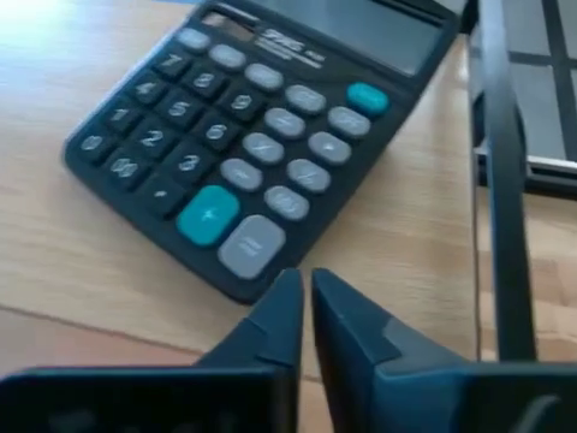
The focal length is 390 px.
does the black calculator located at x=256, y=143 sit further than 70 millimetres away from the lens Yes
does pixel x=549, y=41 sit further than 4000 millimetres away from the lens No
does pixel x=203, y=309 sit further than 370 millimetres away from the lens No
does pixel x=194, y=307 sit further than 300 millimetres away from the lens No
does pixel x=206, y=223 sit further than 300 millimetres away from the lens No
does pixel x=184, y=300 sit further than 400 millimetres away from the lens No
